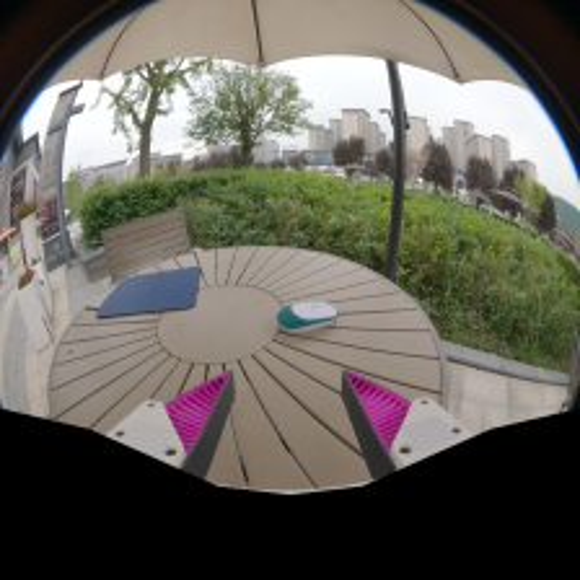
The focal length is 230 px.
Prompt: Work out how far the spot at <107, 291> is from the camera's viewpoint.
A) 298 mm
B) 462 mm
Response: B)

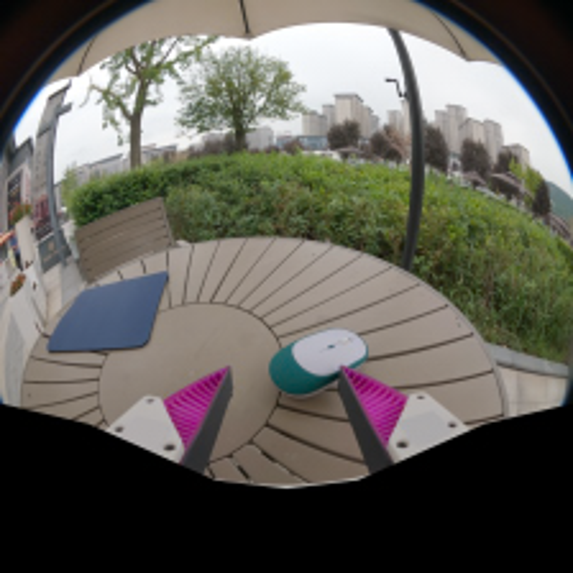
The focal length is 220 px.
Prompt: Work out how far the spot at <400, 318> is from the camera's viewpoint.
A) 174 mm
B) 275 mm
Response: B)

